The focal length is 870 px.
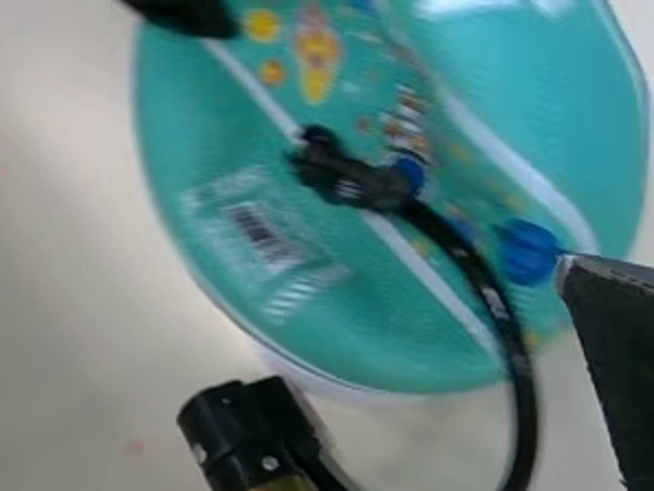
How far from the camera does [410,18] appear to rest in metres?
0.27

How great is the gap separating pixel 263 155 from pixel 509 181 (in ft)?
0.28

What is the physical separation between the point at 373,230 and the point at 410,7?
0.07 m

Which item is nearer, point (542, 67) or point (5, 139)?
point (542, 67)

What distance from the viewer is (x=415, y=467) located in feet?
1.07

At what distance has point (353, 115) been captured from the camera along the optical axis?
0.970 ft

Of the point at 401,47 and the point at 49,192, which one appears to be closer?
the point at 401,47

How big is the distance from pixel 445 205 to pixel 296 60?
7.2 centimetres

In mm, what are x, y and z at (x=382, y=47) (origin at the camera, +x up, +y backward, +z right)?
(65, -284, 17)

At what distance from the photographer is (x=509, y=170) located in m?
0.26

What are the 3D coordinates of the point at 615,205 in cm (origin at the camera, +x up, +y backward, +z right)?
(1.2, -26.6, 8.3)

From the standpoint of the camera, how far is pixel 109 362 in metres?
0.33

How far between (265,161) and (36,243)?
0.12 metres

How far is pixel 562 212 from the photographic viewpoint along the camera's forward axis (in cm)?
25.9

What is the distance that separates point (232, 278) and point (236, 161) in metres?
0.04

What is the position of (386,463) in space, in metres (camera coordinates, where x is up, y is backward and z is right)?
(-0.081, -0.327, 0.021)

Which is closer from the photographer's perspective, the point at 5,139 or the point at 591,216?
the point at 591,216

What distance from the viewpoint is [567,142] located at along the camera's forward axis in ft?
0.85

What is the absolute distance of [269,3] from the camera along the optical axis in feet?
0.97

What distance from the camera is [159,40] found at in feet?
0.99

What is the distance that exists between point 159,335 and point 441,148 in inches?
5.40
